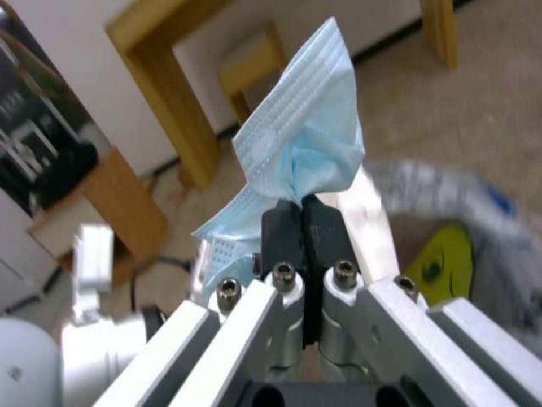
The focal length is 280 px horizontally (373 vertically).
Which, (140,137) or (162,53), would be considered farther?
(140,137)

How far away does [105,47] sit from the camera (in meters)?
1.850

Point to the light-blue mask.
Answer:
(305, 152)

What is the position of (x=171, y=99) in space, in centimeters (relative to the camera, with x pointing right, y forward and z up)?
(-57.2, 155.7, 45.1)

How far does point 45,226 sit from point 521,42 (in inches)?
83.55

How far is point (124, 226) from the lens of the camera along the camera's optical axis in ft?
4.534

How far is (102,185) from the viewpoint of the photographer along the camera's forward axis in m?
1.343

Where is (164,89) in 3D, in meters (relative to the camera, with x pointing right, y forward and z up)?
(-0.602, 1.527, 0.485)

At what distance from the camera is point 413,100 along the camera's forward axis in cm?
116.3

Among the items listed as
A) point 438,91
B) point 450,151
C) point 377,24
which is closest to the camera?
point 450,151

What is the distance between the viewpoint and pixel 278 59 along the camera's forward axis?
59.55 inches

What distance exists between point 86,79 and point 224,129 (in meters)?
1.047

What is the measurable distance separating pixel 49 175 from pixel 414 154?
1.600 meters

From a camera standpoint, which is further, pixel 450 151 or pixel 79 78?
pixel 79 78

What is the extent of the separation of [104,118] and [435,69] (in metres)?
2.247

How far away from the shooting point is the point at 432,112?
105.9cm

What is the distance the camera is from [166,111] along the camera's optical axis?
4.920 ft

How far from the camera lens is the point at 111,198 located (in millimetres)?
1364
